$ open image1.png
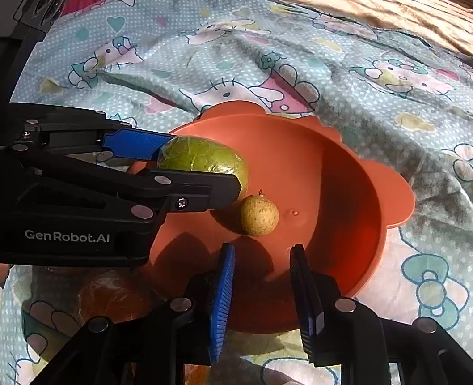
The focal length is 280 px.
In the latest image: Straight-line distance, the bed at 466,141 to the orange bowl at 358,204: 142 mm.
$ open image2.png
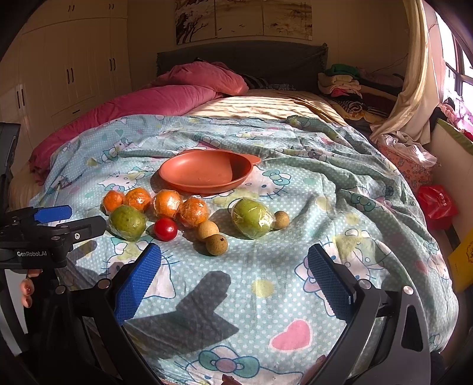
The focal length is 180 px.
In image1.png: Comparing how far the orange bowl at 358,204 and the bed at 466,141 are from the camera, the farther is the bed.
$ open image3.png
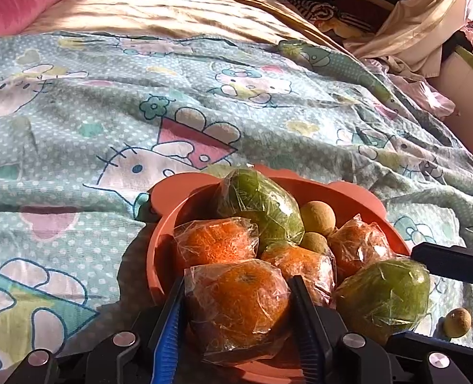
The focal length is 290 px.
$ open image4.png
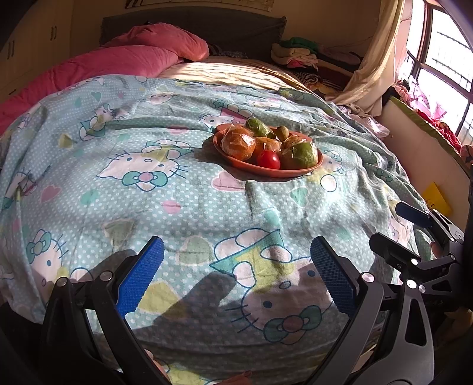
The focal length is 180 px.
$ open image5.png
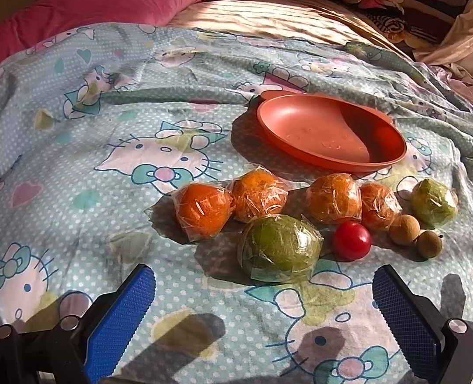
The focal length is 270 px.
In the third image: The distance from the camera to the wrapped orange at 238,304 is 95 mm.
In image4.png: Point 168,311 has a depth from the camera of 106 mm.
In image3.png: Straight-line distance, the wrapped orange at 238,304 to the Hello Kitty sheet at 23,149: 173 mm.
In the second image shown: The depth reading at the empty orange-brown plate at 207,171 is 318 mm.
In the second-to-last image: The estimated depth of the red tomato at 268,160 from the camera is 207 mm.
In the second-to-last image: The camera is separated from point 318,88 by 1338 mm.
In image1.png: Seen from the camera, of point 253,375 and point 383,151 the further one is point 383,151.
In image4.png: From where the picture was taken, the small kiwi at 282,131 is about 252 mm away.
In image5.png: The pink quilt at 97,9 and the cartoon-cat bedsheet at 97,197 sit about 438 mm from each other.
